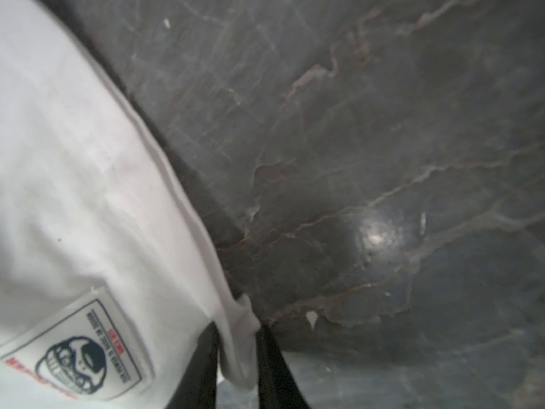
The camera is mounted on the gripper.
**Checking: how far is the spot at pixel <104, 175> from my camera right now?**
The spot at pixel <104, 175> sits about 7.4 cm away.

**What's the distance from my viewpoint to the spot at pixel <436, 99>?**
6.9 cm.

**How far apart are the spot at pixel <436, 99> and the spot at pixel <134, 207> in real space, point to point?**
It's about 9.8 cm.

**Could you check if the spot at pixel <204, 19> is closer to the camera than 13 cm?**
Yes.

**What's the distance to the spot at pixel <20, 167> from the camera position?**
The spot at pixel <20, 167> sits about 7.0 cm away.

